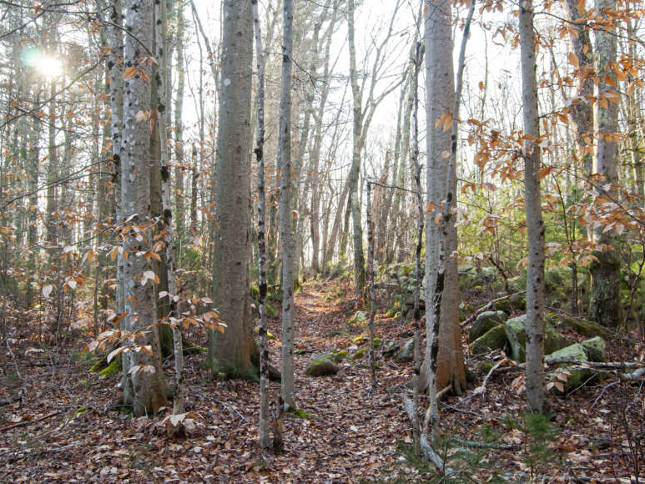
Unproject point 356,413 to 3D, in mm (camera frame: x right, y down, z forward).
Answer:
(460, 2308, 5461)

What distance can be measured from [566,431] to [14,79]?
18686mm

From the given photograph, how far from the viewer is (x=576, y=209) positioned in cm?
428

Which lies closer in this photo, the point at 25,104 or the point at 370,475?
the point at 370,475

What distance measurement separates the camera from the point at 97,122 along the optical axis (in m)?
9.52

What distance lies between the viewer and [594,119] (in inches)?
288

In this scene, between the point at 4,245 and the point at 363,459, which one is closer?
the point at 363,459

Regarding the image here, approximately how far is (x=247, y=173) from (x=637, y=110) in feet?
31.1

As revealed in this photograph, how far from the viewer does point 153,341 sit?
4.47m

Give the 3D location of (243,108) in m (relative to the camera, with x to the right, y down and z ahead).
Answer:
(-1.22, -2.04, 6.24)

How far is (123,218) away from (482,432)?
145 inches

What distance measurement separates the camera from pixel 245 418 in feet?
16.1

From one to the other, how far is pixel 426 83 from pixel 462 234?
4634mm

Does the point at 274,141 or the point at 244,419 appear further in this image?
the point at 274,141

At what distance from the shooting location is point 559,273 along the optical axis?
7996mm

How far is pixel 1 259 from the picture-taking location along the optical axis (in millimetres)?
7146

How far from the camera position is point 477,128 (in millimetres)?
3817

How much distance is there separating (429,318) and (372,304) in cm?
125

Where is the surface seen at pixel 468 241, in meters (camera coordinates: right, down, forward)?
(3.32, -0.01, 9.21)

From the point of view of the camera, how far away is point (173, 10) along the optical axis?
43.2 feet

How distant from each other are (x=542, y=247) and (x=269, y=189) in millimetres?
3618

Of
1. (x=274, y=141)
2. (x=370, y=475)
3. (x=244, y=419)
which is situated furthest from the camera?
(x=274, y=141)

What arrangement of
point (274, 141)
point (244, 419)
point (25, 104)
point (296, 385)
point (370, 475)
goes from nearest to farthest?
point (370, 475) → point (244, 419) → point (296, 385) → point (25, 104) → point (274, 141)
